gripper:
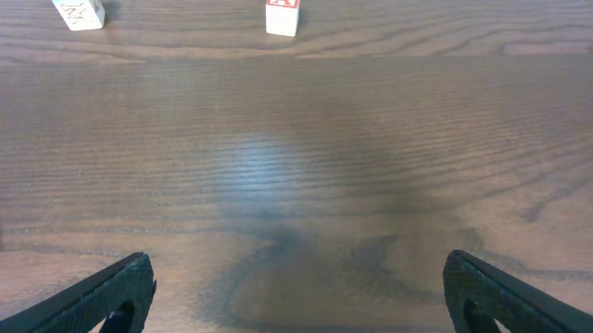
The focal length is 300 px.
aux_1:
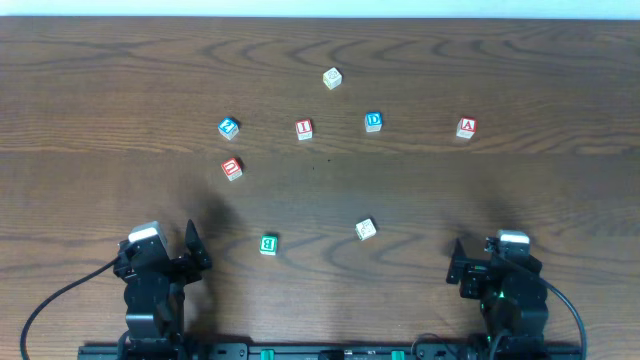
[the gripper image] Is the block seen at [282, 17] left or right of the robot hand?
Left

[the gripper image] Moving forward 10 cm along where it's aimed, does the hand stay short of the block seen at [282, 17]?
Yes

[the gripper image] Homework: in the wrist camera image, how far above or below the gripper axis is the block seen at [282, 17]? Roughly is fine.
Up 8 cm

